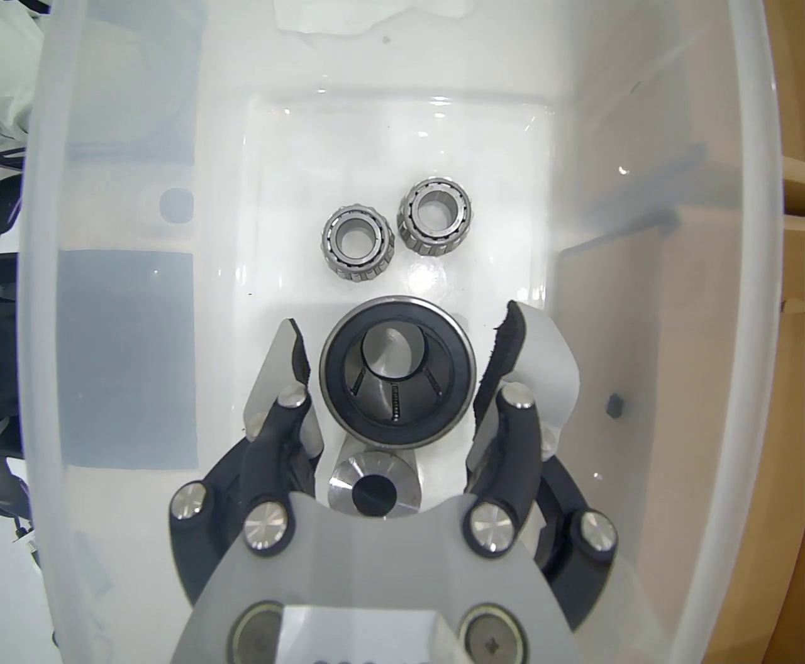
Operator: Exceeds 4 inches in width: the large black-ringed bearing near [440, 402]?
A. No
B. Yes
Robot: A
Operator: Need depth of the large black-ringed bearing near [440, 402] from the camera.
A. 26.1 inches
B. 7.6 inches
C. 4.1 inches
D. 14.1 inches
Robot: C
